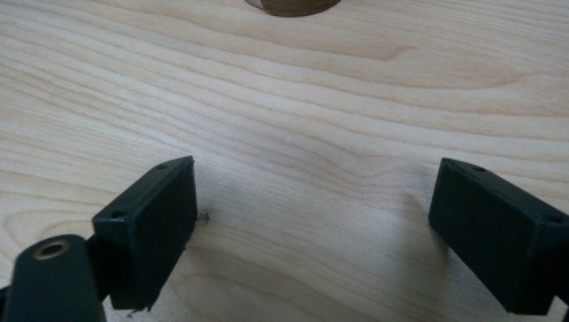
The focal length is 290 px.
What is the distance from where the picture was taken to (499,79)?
0.129 m

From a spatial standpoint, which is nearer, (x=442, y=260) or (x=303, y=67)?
(x=442, y=260)

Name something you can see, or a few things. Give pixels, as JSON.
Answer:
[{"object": "cup", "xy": [291, 7]}]

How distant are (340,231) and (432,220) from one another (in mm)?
31

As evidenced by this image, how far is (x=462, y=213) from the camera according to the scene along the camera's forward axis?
0.076 meters

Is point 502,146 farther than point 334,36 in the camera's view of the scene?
No

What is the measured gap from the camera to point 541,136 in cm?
11.5

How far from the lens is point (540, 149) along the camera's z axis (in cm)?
11.2

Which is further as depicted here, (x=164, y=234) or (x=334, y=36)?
(x=334, y=36)

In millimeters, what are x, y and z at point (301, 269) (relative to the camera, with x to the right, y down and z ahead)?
(6, 35, 94)

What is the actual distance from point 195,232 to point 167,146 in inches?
1.46

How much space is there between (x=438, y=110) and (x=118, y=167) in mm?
130

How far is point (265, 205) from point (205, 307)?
0.121 ft

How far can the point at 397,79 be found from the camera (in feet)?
0.424

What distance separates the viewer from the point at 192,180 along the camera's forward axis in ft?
0.283

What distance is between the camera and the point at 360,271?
9.3cm

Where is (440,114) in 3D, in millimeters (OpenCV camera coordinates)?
(65, -19, 121)

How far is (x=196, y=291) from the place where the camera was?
9.1 cm
